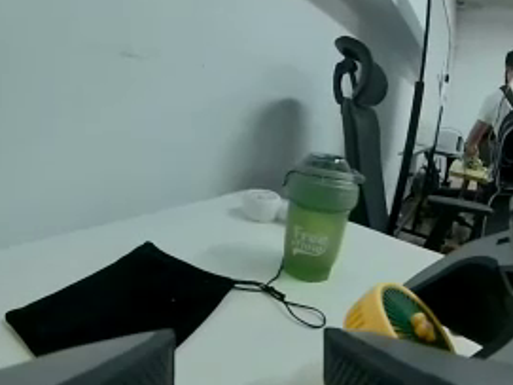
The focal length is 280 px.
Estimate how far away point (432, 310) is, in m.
0.182
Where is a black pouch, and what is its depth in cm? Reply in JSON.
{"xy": [148, 291], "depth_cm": 28.7}
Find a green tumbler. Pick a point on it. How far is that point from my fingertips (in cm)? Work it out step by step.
Where the fingertips would meet: pixel (270, 324), depth: about 11.0 cm
Green tumbler: pixel (320, 186), depth: about 30.6 cm
Ahead = object depth - fingertip depth = 30.6 - 11.0 = 19.6 cm
Right of the fingertips: about 6.8 cm
Down from the fingertips: about -6.0 cm
Distance = sqrt(ahead^2 + right^2 + down^2) = sqrt(19.6^2 + 6.8^2 + (-6.0)^2) = 21.6 cm
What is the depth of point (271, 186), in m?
0.920
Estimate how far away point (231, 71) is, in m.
0.657
